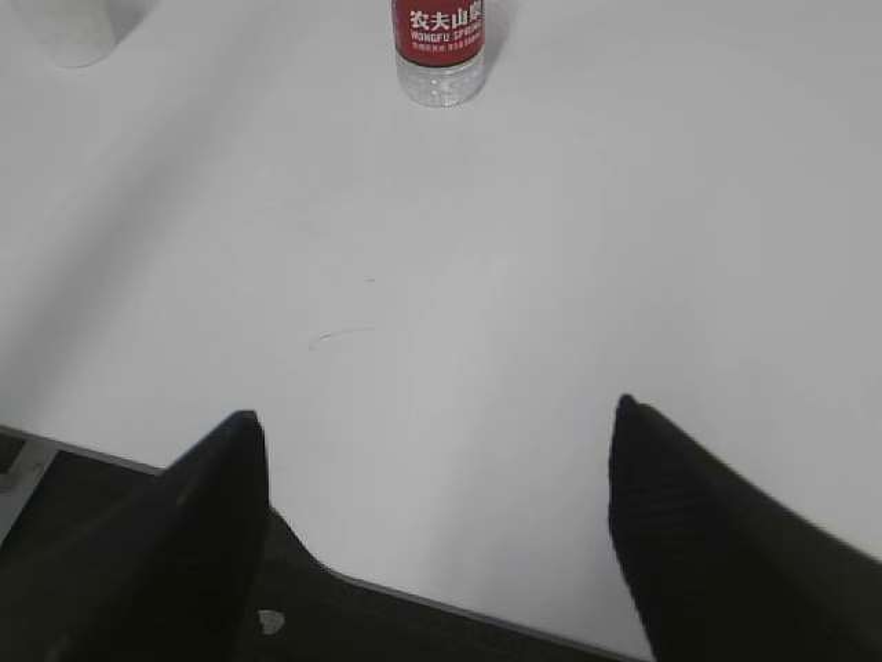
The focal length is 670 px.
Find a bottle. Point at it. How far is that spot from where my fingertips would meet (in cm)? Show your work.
Where the fingertips would meet: pixel (437, 447), depth: about 12.1 cm
Bottle: pixel (438, 47), depth: about 45.8 cm
Forward = object depth - fingertip depth = 45.8 - 12.1 = 33.7 cm
Right of the fingertips: about -0.2 cm
Down from the fingertips: about -19.9 cm
Straight-line distance = sqrt(forward^2 + right^2 + down^2) = sqrt(33.7^2 + (-0.2)^2 + (-19.9)^2) = 39.1 cm
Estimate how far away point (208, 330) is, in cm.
39.7
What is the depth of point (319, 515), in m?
0.334
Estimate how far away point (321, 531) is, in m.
0.329
